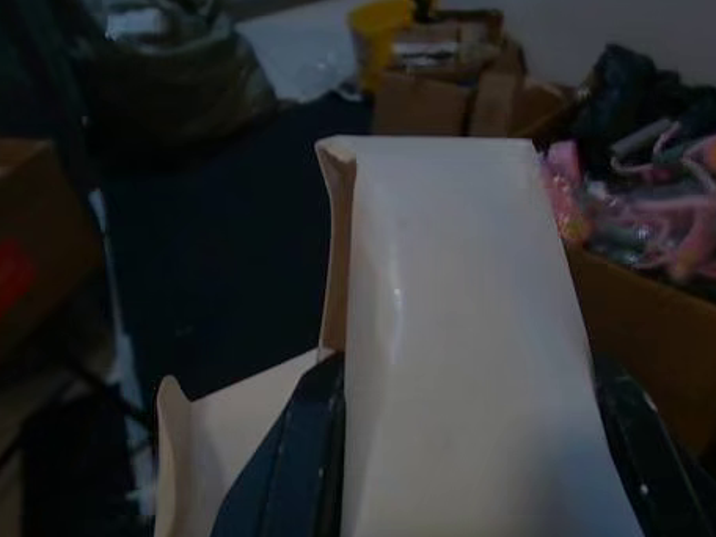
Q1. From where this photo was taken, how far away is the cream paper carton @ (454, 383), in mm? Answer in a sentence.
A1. From the lens, the cream paper carton @ (454, 383) is about 74 mm away.

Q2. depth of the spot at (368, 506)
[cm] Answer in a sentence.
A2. The depth of the spot at (368, 506) is 6.7 cm.

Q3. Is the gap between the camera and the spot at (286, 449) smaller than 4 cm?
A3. No

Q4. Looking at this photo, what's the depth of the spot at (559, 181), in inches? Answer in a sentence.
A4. In camera coordinates, the spot at (559, 181) has a depth of 34.1 in.

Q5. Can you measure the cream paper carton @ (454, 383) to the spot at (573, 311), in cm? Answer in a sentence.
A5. The spot at (573, 311) lies at a distance from the cream paper carton @ (454, 383) of about 2.2 cm.

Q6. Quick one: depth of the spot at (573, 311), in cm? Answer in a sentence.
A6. The camera sees the spot at (573, 311) at a depth of 8.4 cm.

